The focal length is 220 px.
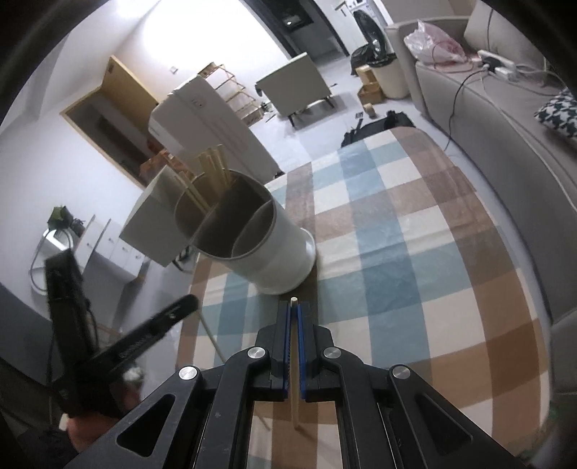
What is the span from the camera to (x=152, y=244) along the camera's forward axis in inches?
42.31

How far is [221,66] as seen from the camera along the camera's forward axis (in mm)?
1764

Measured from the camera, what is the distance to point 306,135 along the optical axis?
1370mm

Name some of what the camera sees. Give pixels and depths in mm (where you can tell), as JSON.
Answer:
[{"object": "holder", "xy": [260, 242], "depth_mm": 255}, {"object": "round wooden chopstick", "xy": [295, 393]}]

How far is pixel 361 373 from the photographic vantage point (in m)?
0.061

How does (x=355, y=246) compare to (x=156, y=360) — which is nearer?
(x=355, y=246)

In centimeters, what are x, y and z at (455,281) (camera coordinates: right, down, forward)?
(18.0, 3.5, 20.1)

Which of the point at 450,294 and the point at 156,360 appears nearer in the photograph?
the point at 450,294

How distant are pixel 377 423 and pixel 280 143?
172.1 cm

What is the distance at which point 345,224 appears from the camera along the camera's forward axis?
0.331 m

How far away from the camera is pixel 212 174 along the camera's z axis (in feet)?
0.877

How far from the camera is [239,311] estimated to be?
35.4 centimetres

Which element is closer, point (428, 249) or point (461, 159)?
point (428, 249)

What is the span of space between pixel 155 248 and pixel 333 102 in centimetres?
166.2

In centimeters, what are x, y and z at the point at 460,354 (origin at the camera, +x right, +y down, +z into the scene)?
(16.8, 10.5, 15.9)

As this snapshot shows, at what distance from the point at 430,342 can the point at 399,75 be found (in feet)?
4.769

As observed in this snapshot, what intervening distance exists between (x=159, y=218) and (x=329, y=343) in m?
1.169

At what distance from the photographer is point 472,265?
195 mm
